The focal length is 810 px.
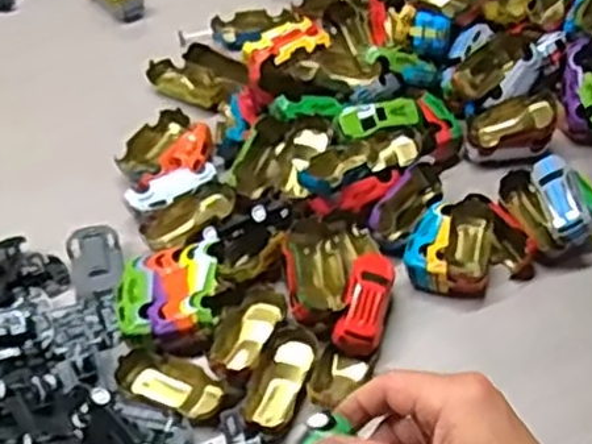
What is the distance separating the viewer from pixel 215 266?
0.511 meters

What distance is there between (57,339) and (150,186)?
125 millimetres

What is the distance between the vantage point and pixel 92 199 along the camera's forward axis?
0.585m

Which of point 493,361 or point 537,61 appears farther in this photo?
point 537,61

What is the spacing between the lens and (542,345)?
47.9cm

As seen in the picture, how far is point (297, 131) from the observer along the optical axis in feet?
1.955

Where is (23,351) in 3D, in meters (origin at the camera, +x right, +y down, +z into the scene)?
(-0.154, 0.076, 0.494)

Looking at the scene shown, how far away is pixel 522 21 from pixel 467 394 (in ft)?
1.359

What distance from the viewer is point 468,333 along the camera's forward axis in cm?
49.2

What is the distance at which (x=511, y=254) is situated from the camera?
535 millimetres

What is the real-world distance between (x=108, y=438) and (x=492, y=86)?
36.2 cm

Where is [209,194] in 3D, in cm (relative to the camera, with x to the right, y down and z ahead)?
(-5.6, -1.7, 57.5)

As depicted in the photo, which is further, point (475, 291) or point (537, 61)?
point (537, 61)

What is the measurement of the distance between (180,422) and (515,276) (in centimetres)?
23.3

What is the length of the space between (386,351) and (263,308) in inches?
3.17

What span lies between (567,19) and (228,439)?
0.421 m

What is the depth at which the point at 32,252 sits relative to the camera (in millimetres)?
555

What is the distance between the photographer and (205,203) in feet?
1.885

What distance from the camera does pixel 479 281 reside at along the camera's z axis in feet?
1.647

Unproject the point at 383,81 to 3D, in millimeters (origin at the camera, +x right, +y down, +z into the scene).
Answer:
(66, -101, 610)

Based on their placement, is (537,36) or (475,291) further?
(537,36)
